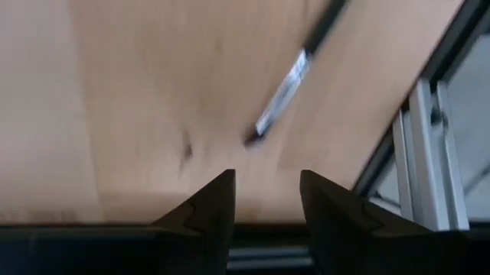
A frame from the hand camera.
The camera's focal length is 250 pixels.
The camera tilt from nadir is 35°.
